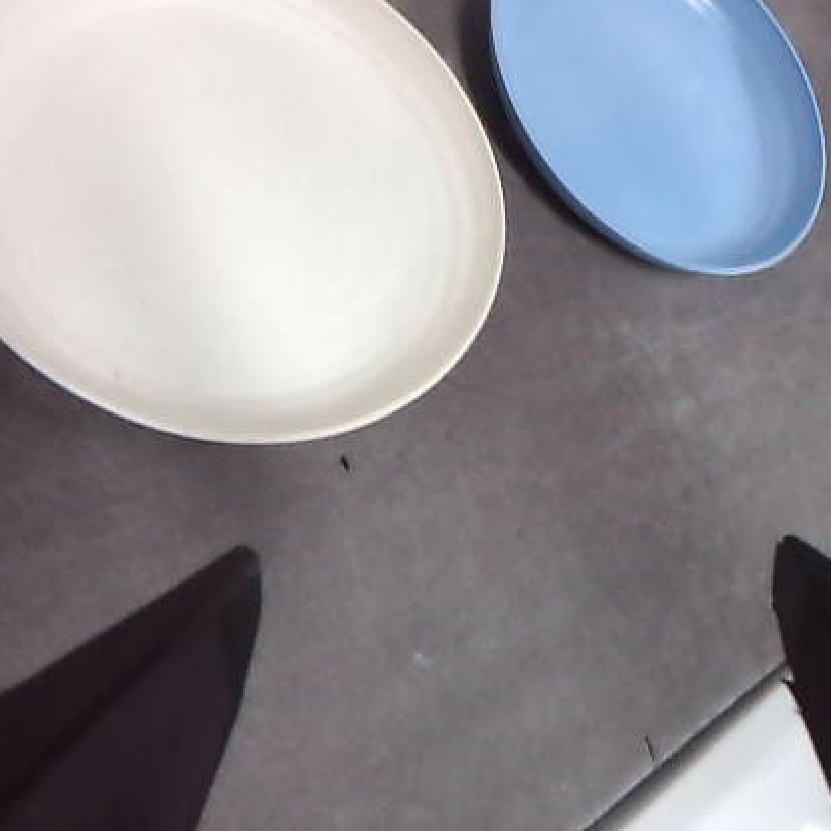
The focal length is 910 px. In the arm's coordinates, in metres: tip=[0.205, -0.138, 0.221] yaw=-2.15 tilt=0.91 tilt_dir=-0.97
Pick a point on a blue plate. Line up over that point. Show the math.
Blue plate: pixel (660, 77)
Where the gripper would land: (241, 706)
Error right in the picture ~ 0.172 m
Error up in the picture ~ 0.310 m
Picture right, in the arm's axes = (cos(yaw), sin(yaw)) = (cos(-2.15), sin(-2.15)) = (-0.547, -0.837)
Picture up, in the arm's axes = (-sin(yaw), cos(yaw)) = (0.837, -0.547)
Move = error right * picture right + error up * picture up = 0.172 * (-0.547, -0.837) + 0.310 * (0.837, -0.547) = (0.165, -0.314) m
New position = tip + move = (0.205, -0.138) + (0.165, -0.314) = (0.370, -0.452) m
Length of the move = sqrt(0.165**2 + (-0.314)**2) = 0.355 m
Already lined up (within 0.02 m)? 0.355 >= 0.02, so no
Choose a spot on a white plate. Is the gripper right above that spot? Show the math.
White plate: pixel (200, 168)
Where the gripper would land: (241, 706)
Error right in the picture ~ -0.041 m
Error up in the picture ~ 0.181 m
Picture right, in the arm's axes = (cos(yaw), sin(yaw)) = (cos(-2.15), sin(-2.15)) = (-0.547, -0.837)
Picture up, in the arm's axes = (-sin(yaw), cos(yaw)) = (0.837, -0.547)
Move = error right * picture right + error up * picture up = -0.041 * (-0.547, -0.837) + 0.181 * (0.837, -0.547) = (0.174, -0.065) m
New position = tip + move = (0.205, -0.138) + (0.174, -0.065) = (0.379, -0.203) m
Length of the move = sqrt(0.174**2 + (-0.065)**2) = 0.186 m
Lined up (within 0.02 m)? 0.186 >= 0.02, so no
